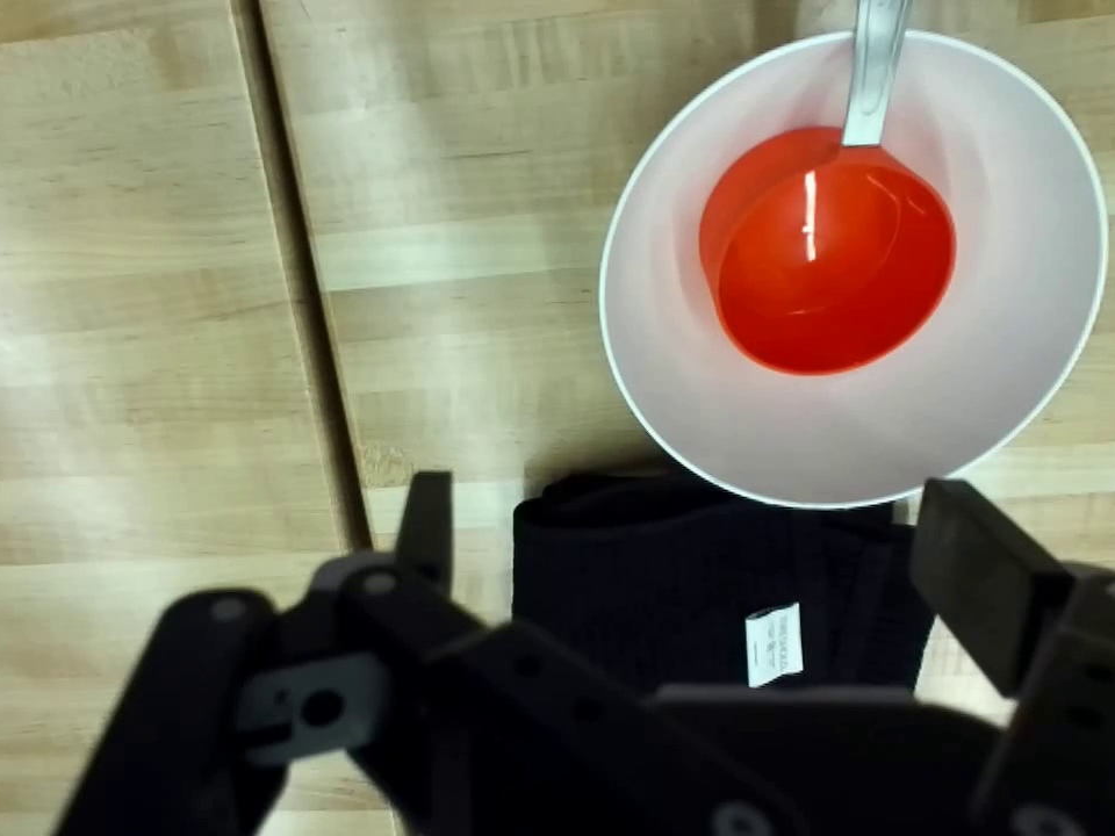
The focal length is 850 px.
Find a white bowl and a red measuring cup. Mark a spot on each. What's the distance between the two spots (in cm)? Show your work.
White bowl: at (834, 440), depth ~ 36.6 cm
Red measuring cup: at (869, 279), depth ~ 36.7 cm
Difference across the image ~ 7.1 cm
Depth difference = 36.7 - 36.6 = 0.1 cm
Straight-line distance = sqrt(difference across the image**2 + depth difference**2) = sqrt(7.1**2 + 0.1**2) = 7.1 cm
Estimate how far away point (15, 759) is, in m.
0.535
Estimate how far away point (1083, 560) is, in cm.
42.8
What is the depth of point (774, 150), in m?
0.330
